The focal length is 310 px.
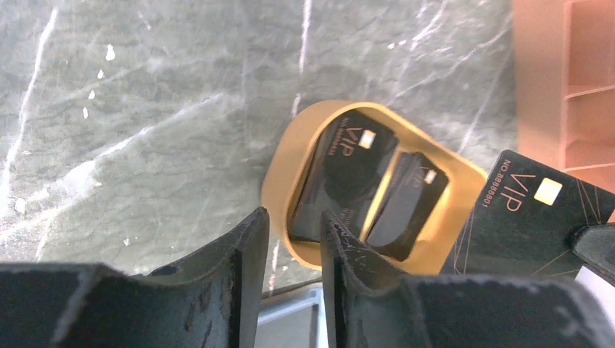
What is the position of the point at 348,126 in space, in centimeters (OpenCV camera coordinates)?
(2.6, -3.0, 19.2)

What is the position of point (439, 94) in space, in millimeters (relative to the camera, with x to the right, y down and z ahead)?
(109, -67, 257)

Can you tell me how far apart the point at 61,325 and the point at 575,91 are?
0.374 m

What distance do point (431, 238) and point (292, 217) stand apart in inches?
6.17

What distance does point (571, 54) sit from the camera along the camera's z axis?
277 millimetres

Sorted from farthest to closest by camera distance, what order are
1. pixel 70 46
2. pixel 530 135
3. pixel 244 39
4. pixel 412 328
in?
pixel 530 135
pixel 244 39
pixel 70 46
pixel 412 328

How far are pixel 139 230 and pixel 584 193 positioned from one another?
22.4cm

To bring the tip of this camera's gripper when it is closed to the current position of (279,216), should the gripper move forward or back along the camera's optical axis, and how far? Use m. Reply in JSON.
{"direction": "forward", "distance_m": 0.021}

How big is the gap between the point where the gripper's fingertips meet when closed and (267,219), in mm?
23

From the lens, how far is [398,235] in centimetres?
26.5

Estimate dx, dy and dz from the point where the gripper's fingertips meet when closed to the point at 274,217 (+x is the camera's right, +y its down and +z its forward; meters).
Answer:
(-0.012, 0.006, 0.026)

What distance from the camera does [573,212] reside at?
0.466 ft

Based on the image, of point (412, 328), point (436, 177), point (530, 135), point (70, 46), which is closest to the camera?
point (412, 328)

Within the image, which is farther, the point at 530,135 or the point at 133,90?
the point at 530,135

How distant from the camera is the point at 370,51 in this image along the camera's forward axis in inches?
8.46

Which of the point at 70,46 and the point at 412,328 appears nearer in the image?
the point at 412,328

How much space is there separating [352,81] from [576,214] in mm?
143

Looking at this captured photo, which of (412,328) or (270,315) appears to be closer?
(412,328)

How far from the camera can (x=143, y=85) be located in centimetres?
15.6

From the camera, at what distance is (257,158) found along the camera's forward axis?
0.642ft

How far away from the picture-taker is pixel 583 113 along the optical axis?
32.2 cm

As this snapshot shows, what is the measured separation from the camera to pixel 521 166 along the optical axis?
0.482 ft

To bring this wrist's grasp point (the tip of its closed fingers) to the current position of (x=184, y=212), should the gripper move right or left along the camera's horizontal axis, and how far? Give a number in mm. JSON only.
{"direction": "left", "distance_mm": 65}

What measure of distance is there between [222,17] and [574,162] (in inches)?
14.16

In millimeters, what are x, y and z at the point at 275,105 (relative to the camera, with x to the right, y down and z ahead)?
(-19, -43, 192)

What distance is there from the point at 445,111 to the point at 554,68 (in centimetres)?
10.3

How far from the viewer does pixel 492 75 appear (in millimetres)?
284
